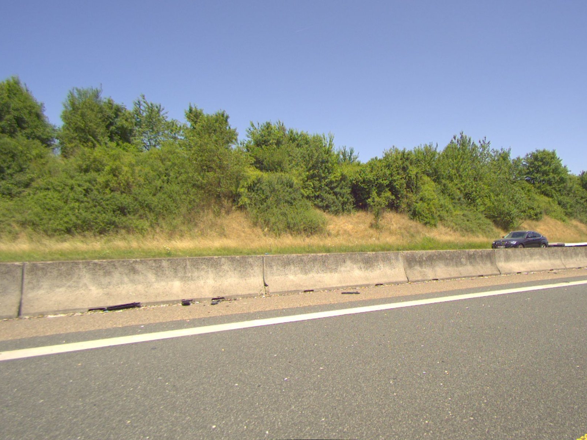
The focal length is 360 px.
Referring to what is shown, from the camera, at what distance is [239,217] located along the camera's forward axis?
103ft

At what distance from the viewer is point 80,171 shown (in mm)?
27185

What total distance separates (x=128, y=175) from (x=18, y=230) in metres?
7.55

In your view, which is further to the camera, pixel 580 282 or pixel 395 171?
pixel 395 171

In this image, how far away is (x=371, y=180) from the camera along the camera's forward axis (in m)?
39.5

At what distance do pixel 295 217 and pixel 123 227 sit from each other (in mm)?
13561

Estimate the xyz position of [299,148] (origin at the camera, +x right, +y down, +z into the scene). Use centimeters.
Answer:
(70, -719, 3792)

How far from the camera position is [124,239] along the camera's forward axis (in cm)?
2471

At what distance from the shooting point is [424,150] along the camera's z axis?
156 ft

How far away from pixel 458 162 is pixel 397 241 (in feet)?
82.0

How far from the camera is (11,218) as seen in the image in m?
23.3

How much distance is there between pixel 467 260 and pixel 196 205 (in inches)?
881

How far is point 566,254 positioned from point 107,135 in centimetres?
3539

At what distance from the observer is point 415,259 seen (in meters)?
9.72

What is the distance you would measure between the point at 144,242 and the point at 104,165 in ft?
23.6

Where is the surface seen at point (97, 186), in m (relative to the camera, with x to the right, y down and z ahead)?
(-13.65, -2.27, 26.24)

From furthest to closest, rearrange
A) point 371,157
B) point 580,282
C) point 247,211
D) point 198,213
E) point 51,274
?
point 371,157, point 247,211, point 198,213, point 580,282, point 51,274

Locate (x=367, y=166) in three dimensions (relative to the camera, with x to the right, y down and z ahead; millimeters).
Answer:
(8338, -5791, 40512)

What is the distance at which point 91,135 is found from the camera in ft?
100

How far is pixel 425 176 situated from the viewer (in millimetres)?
46427

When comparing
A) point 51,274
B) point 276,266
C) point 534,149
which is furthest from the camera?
point 534,149

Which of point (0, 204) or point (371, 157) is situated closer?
point (0, 204)
